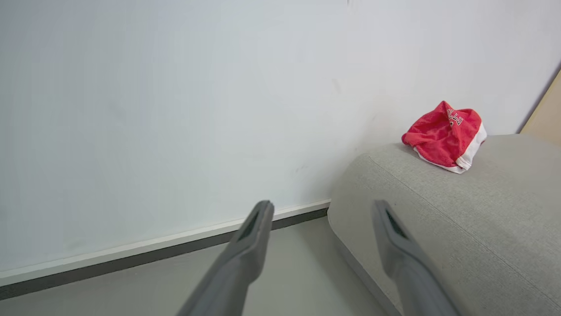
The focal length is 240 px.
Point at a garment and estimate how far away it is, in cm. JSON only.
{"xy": [446, 136], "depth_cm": 50.4}
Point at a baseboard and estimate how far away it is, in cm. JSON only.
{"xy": [62, 263], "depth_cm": 45.2}
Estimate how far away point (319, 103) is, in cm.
57.0
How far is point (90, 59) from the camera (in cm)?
32.4
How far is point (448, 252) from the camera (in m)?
0.392
